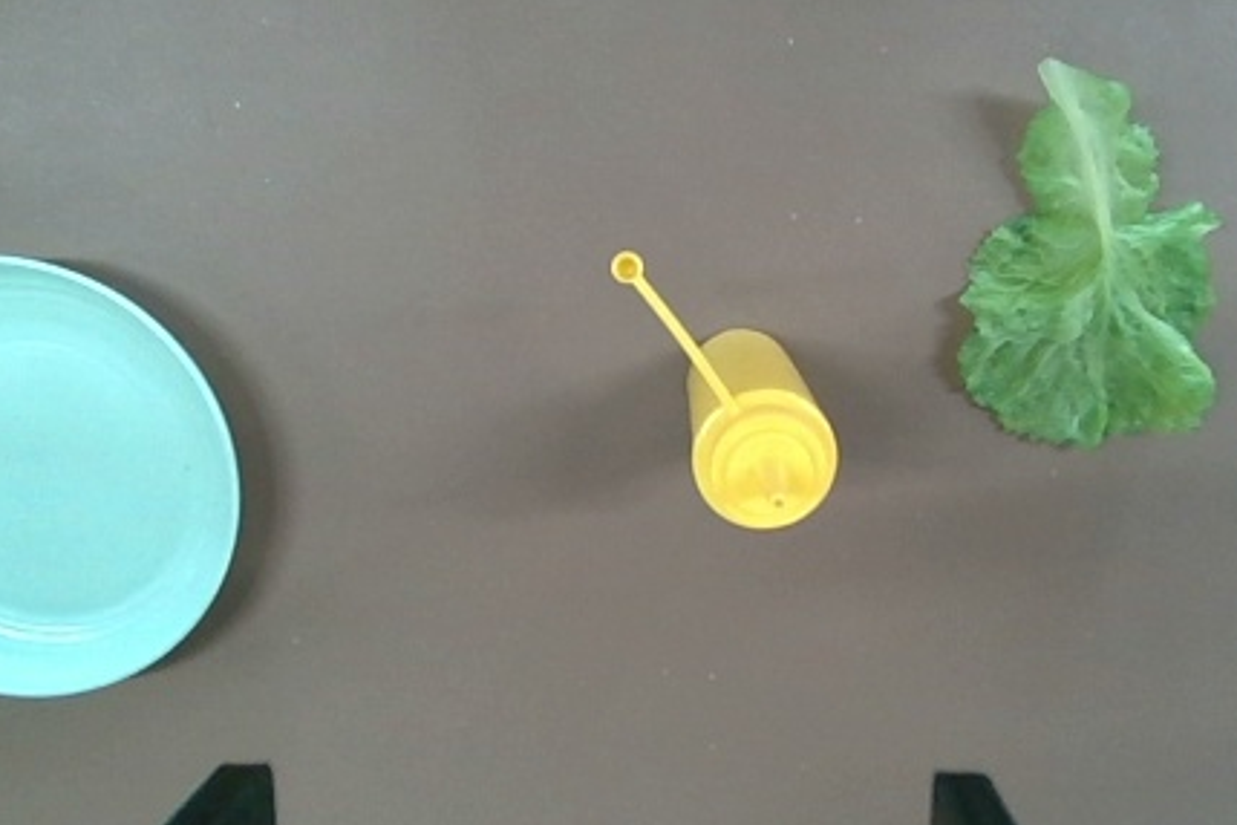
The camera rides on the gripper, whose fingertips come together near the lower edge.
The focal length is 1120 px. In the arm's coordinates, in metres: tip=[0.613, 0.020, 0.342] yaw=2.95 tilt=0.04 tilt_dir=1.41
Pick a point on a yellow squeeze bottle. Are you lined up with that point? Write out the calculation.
Yellow squeeze bottle: at (768, 457)
Where the gripper would land: (654, 402)
Gap right in the picture ≈ 0.038 m
Gap up in the picture ≈ 0.007 m (as if seen from straight overhead; perspective puts the point's pixel below the landing spot)
Picture right, in the arm's axes = (cos(yaw), sin(yaw)) = (cos(2.95), sin(2.95)) = (-0.982, 0.190)
Picture up, in the arm's axes = (-sin(yaw), cos(yaw)) = (-0.190, -0.982)
Move = gap right × picture right + gap up × picture up = 0.038 × (-0.982, 0.190) + 0.007 × (-0.190, -0.982) = (-0.039, 0.000) m
Goal = tip + move = (0.613, 0.020) + (-0.039, 0.000) = (0.574, 0.020) m
Length of the move = √((-0.039)² + 0.000²) = 0.039 m
Lined up (within 0.02 m)? 0.039 ≥ 0.02, so no
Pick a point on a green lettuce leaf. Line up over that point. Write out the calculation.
Green lettuce leaf: at (1088, 298)
Where the gripper would land: (654, 402)
Gap right in the picture ≈ 0.187 m
Gap up in the picture ≈ 0.046 m
Picture right, in the arm's axes = (cos(yaw), sin(yaw)) = (cos(2.95), sin(2.95)) = (-0.982, 0.190)
Picture up, in the arm's axes = (-sin(yaw), cos(yaw)) = (-0.190, -0.982)
Move = gap right × picture right + gap up × picture up = 0.187 × (-0.982, 0.190) + 0.046 × (-0.190, -0.982) = (-0.192, -0.010) m
Goal = tip + move = (0.613, 0.020) + (-0.192, -0.010) = (0.421, 0.010) m
Length of the move = √((-0.192)² + (-0.010)²) = 0.192 m
Lined up before the move (within 0.02 m)? 0.192 ≥ 0.02, so no
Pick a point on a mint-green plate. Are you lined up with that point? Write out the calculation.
Mint-green plate: at (10, 465)
Where the gripper would land: (654, 402)
Gap right in the picture ≈ -0.292 m
Gap up in the picture ≈ -0.025 m
Picture right, in the arm's axes = (cos(yaw), sin(yaw)) = (cos(2.95), sin(2.95)) = (-0.982, 0.190)
Picture up, in the arm's axes = (-sin(yaw), cos(yaw)) = (-0.190, -0.982)
Move = gap right × picture right + gap up × picture up = -0.292 × (-0.982, 0.190) + (-0.025) × (-0.190, -0.982) = (0.291, -0.031) m
Goal = tip + move = (0.613, 0.020) + (0.291, -0.031) = (0.904, -0.011) m
Length of the move = √(0.291² + (-0.031)²) = 0.293 m
Lined up (within 0.02 m)? 0.293 ≥ 0.02, so no
